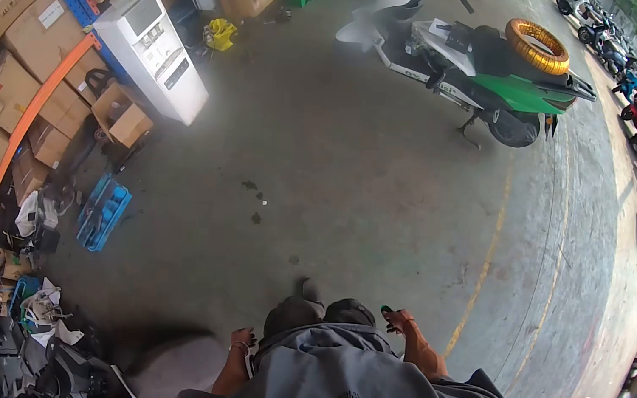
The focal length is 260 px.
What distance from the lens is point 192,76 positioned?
148.0cm

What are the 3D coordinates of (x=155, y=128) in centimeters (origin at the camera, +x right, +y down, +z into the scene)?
(-128.1, -54.6, 172.3)

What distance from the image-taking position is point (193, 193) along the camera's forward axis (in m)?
1.62

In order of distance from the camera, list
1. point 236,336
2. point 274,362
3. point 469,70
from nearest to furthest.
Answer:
point 274,362
point 236,336
point 469,70

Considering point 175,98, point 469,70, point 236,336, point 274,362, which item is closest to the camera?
point 274,362

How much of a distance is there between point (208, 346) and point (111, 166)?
61.17 inches

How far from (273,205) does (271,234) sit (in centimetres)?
17.1

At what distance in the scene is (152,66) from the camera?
1.20 m

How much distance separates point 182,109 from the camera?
157.1 centimetres

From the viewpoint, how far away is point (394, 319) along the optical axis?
2.335 feet

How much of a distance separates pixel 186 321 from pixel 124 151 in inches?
54.53

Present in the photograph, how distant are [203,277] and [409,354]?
1338 mm

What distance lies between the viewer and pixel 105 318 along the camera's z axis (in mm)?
1238

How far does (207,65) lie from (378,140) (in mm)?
1669

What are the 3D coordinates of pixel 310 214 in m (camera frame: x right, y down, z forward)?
(-0.044, 0.088, 1.536)

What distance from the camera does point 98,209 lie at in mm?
1308

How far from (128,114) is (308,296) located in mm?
1734

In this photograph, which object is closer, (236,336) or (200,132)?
(236,336)

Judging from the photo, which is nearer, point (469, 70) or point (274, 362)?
point (274, 362)

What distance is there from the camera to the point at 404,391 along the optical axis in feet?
0.78

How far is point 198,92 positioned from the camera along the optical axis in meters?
1.64

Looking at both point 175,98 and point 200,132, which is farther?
point 200,132

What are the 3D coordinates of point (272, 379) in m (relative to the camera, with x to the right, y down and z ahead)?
(-0.056, 0.250, 0.295)
